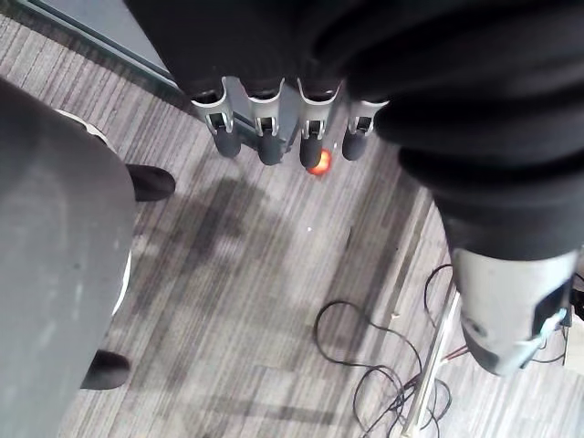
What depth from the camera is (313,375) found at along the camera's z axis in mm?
698

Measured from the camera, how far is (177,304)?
1.870ft

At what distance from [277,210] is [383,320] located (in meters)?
0.432

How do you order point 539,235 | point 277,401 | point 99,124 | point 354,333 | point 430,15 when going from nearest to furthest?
point 430,15 < point 539,235 < point 99,124 < point 277,401 < point 354,333

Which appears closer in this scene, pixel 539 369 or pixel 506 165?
pixel 506 165

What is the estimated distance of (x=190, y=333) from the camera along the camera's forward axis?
0.582 meters

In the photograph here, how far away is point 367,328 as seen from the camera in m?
0.754

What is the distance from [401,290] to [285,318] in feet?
1.153

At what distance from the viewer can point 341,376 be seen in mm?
730

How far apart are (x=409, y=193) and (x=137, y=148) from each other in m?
0.664

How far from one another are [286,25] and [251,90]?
57 mm

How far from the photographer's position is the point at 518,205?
6.3 centimetres

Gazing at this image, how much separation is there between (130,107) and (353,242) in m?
0.562

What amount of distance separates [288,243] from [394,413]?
1.980 feet

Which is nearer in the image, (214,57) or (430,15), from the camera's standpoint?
(430,15)

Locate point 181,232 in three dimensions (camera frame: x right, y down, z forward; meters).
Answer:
(-0.245, 0.011, 0.566)

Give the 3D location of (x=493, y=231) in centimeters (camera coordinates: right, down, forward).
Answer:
(4.9, 0.1, 7.2)

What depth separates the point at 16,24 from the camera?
17.53 inches

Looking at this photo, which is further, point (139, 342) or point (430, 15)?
point (139, 342)

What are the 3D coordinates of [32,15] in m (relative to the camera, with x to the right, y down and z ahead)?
(-0.452, -0.354, 0.452)

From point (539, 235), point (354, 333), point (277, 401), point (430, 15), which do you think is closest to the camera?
point (430, 15)

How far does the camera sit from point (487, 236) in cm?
7.4

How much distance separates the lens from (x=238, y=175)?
1.976 feet
